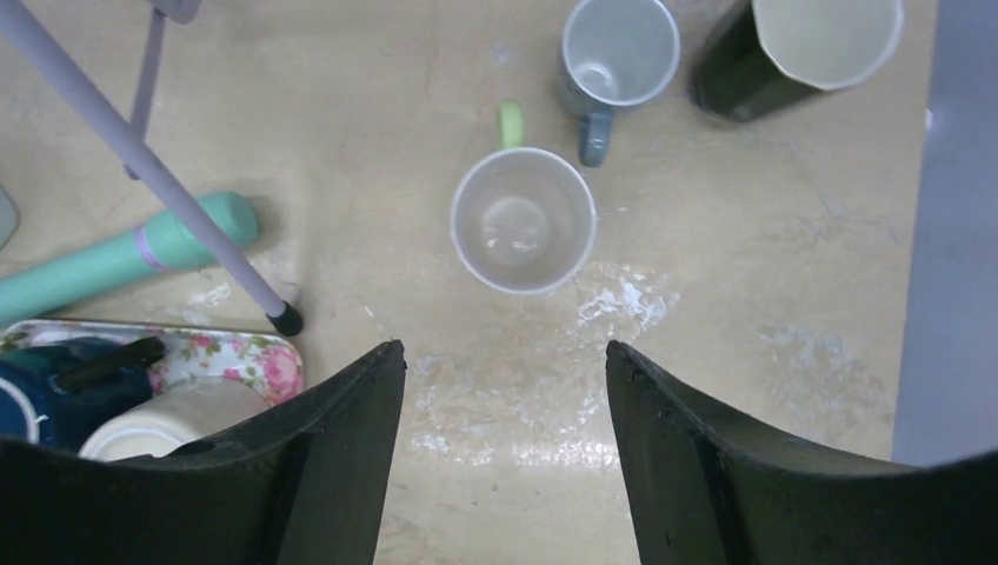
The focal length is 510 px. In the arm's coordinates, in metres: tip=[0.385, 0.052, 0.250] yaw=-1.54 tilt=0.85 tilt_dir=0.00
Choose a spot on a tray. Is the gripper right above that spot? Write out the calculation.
Tray: at (254, 359)
Going straight down, the gripper lands at: (491, 337)
Error right in the image: about -0.176 m
Error up in the image: about -0.018 m
Image right, in the arm's axes = (cos(yaw), sin(yaw)) = (cos(-1.54), sin(-1.54)) = (0.031, -1.000)
Image up, in the arm's axes = (-sin(yaw), cos(yaw)) = (1.000, 0.031)
Move = error right * image right + error up * image up = -0.176 * (0.031, -1.000) + (-0.018) * (1.000, 0.031) = (-0.023, 0.175) m
New position = tip + move = (0.385, 0.052) + (-0.023, 0.175) = (0.362, 0.227) m
Distance to move = sqrt((-0.023)^2 + 0.175^2) = 0.177 m
Lined up (within 0.02 m)? 0.177 >= 0.02, so no
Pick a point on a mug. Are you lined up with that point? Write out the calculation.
Mug: at (791, 50)
Going straight down, the gripper lands at: (491, 337)
Error right in the image: about 0.162 m
Error up in the image: about 0.164 m
Image right, in the arm's axes = (cos(yaw), sin(yaw)) = (cos(-1.54), sin(-1.54)) = (0.031, -1.000)
Image up, in the arm's axes = (-sin(yaw), cos(yaw)) = (1.000, 0.031)
Move = error right * image right + error up * image up = 0.162 * (0.031, -1.000) + 0.164 * (1.000, 0.031) = (0.169, -0.157) m
New position = tip + move = (0.385, 0.052) + (0.169, -0.157) = (0.554, -0.105) m
Distance to move = sqrt(0.169^2 + (-0.157)^2) = 0.231 m
Lined up (within 0.02 m)? 0.231 >= 0.02, so no
